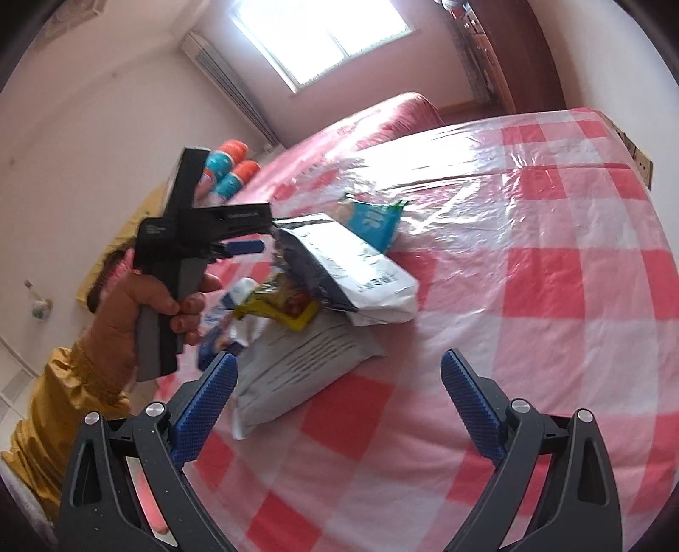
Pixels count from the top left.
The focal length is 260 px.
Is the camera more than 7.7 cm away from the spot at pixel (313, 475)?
Yes.
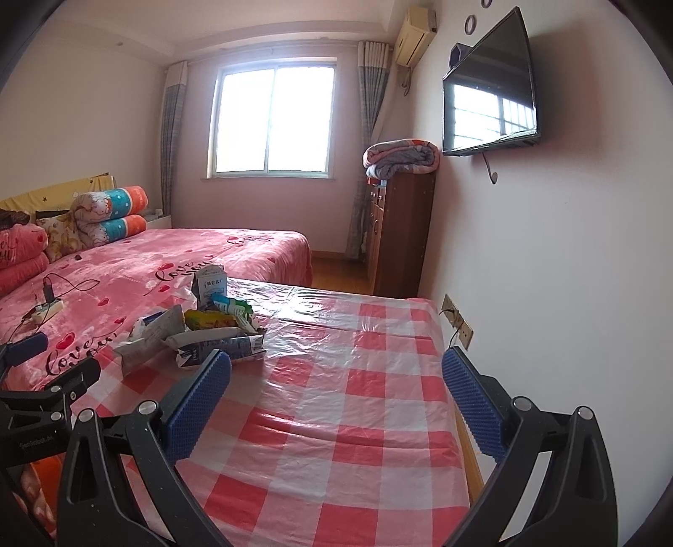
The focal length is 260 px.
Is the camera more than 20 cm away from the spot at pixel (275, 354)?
Yes.
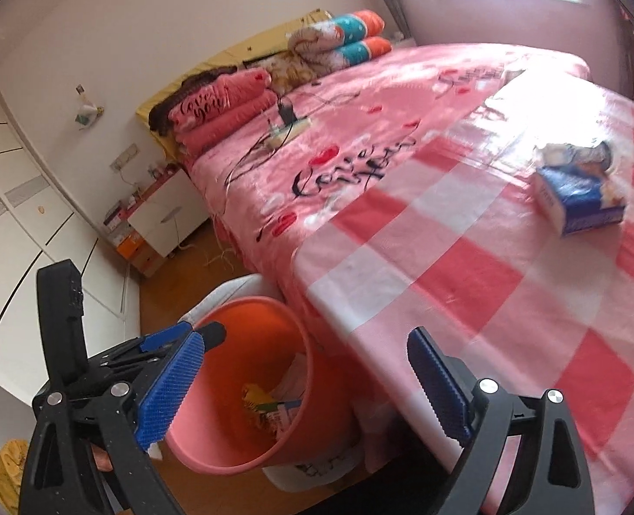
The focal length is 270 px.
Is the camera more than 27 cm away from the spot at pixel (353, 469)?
Yes.
